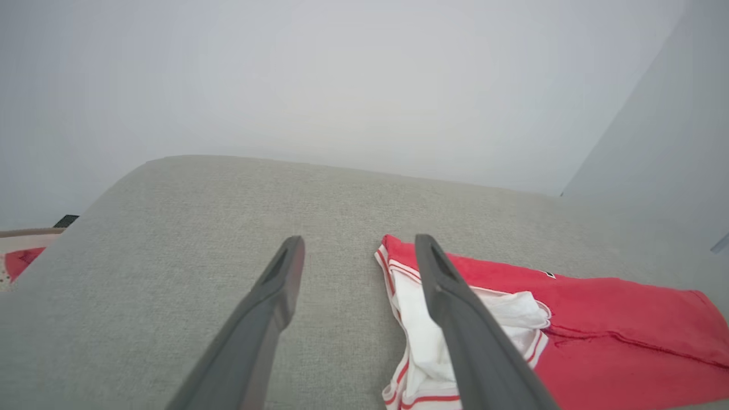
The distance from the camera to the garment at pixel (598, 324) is 0.28m.
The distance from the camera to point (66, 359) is 0.20m.
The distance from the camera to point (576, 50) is 0.57m.
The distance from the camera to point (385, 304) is 0.27m.
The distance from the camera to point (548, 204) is 0.46m.
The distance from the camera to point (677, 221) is 0.51m.
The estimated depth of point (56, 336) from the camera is 0.21m.
